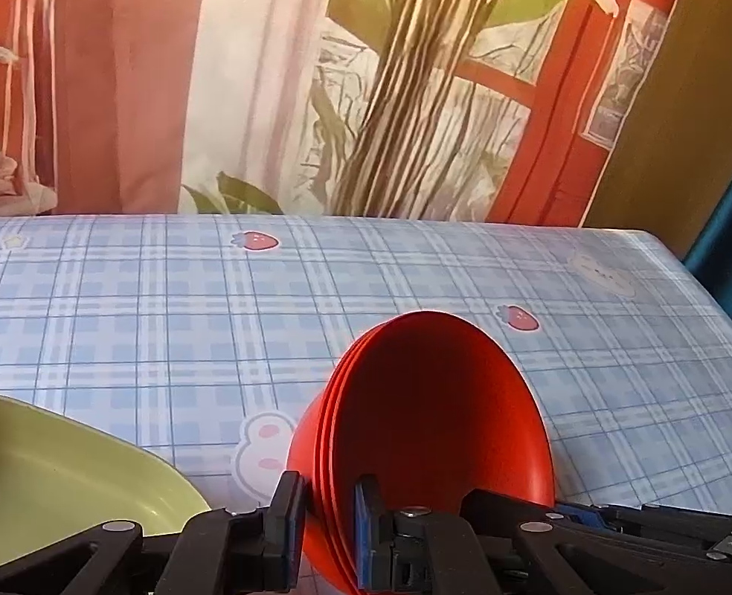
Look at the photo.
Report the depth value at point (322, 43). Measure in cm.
41.5 cm
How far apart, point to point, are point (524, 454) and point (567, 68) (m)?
0.385 m
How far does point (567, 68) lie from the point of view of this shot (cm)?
45.9 cm
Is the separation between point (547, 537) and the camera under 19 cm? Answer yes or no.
yes
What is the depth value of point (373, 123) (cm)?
47.1 cm
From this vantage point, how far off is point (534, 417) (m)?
0.222 m
